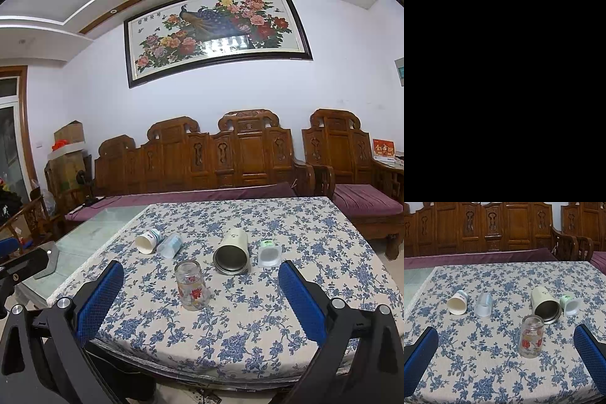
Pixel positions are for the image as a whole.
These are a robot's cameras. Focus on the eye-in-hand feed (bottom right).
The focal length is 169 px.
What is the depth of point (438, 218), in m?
1.526
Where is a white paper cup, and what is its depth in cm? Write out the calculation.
Position in the image: (458, 302)
Edge pixels: (452, 296), (466, 311)
Size in the image = √((466 - 452)² + (311 - 296)²) = 21 px
Physical size ≈ 7.1 cm
Distance = focal length × physical size / size in the image = 169 × 7.1 / 21 = 57.1 cm
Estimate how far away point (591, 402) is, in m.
0.329
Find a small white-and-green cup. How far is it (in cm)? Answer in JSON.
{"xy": [571, 304], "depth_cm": 54.9}
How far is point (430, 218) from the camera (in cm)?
152.0
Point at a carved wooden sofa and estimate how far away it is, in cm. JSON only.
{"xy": [463, 236], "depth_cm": 158.3}
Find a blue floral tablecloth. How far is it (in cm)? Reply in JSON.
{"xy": [496, 356], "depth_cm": 41.4}
